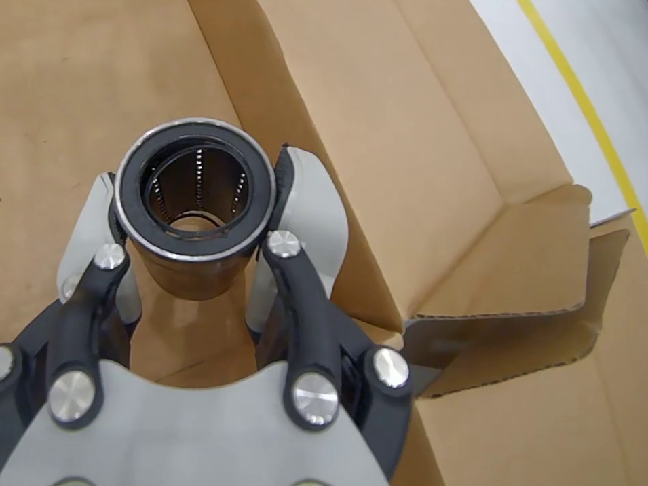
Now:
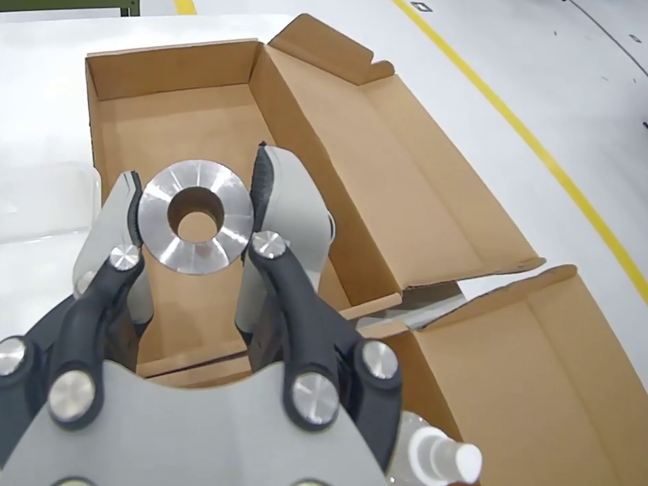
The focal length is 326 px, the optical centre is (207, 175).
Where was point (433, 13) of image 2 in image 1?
out of view
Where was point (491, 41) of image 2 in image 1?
out of view
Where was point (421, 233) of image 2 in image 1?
[434, 179]
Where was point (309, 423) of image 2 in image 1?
on the gripper
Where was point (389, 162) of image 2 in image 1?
[387, 51]
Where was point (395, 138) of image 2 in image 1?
[394, 7]
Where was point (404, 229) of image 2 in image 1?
[413, 181]
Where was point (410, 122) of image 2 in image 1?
out of view
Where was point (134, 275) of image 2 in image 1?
on the gripper
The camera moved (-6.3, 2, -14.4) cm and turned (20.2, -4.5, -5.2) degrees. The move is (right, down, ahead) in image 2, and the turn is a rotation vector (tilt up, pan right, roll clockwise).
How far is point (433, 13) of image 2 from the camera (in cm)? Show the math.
In image 1: out of view, so can't triangulate
Depth by eye ≈ 203.1 cm
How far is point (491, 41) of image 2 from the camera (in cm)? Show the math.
In image 1: out of view, so can't triangulate
Depth by eye ≈ 194.1 cm
